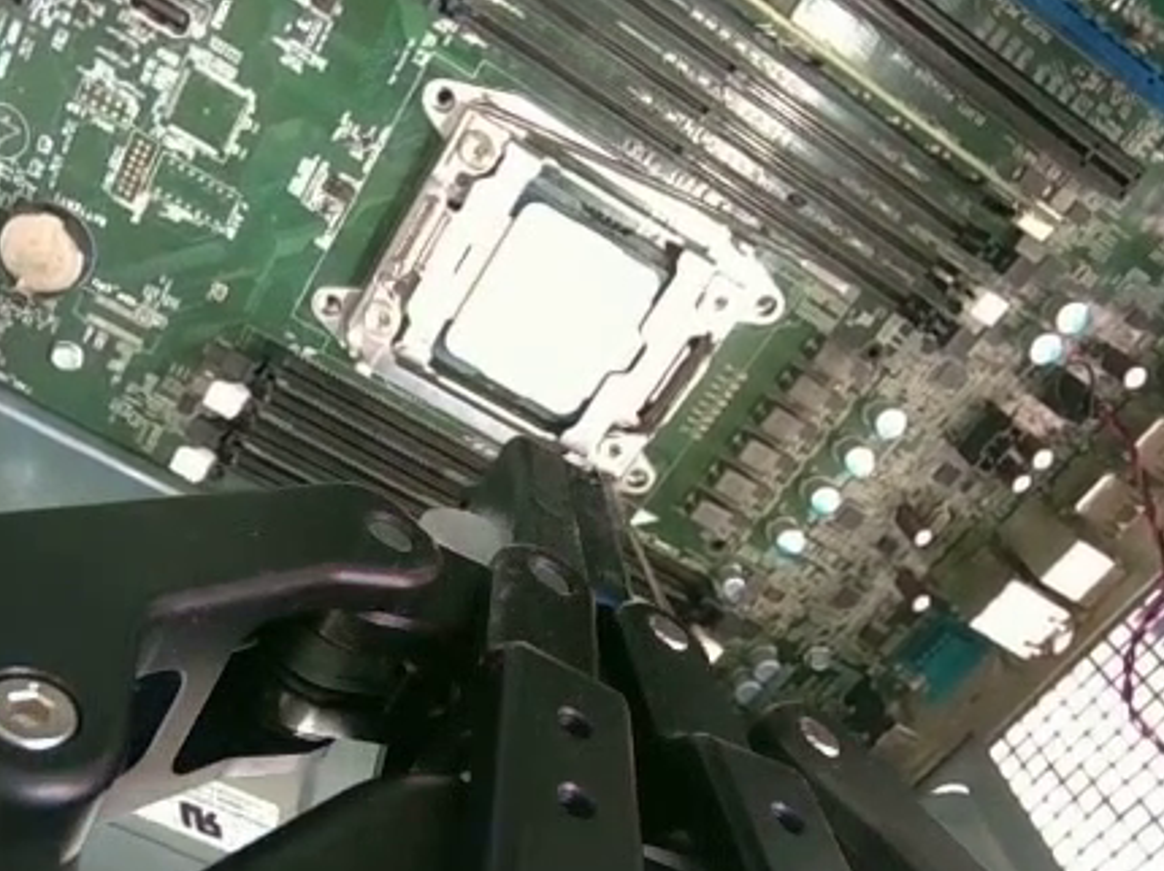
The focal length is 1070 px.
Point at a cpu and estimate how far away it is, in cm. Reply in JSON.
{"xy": [553, 320], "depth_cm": 26.5}
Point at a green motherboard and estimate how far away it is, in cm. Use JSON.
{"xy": [150, 133], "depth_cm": 25.2}
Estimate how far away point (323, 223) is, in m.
0.262
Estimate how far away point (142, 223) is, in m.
0.262
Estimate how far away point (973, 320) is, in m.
0.274
